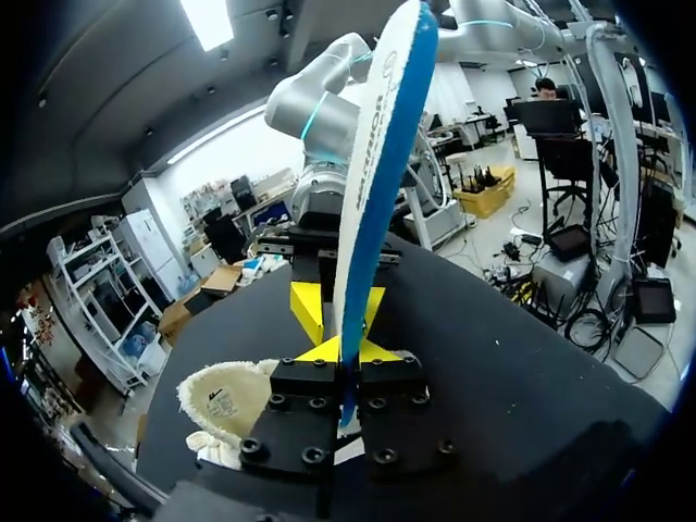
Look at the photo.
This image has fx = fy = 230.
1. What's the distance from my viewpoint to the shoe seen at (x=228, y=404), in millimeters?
139 millimeters
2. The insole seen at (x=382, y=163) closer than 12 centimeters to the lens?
yes
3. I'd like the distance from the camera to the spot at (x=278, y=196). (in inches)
157.0 inches
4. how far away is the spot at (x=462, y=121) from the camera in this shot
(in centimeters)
469.8 centimeters
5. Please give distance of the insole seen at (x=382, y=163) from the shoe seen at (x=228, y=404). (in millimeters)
198 millimeters
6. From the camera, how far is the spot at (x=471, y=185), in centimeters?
196.0 centimeters
